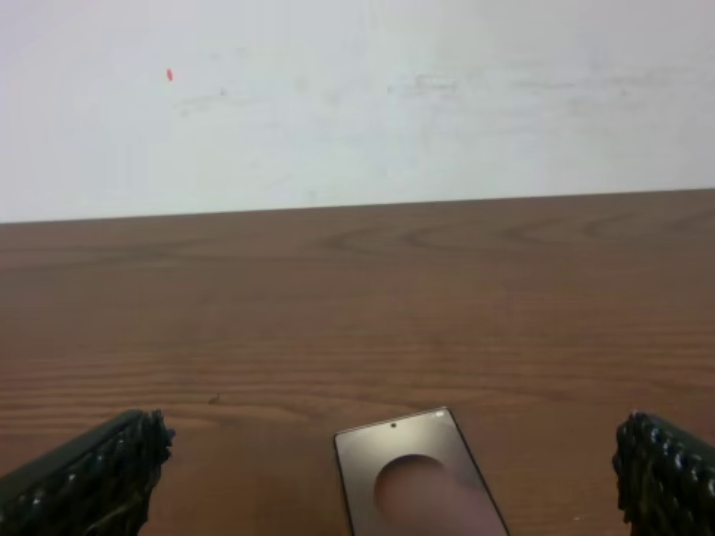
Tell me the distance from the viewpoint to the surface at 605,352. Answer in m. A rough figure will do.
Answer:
0.35 m
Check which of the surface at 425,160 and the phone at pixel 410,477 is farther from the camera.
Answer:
the surface at 425,160
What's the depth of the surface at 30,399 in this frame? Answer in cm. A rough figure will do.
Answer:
35 cm
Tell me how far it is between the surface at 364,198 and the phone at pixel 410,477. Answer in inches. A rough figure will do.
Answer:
16 in
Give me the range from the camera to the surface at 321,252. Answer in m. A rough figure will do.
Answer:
0.52 m
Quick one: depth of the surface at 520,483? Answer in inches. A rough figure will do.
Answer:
11 in
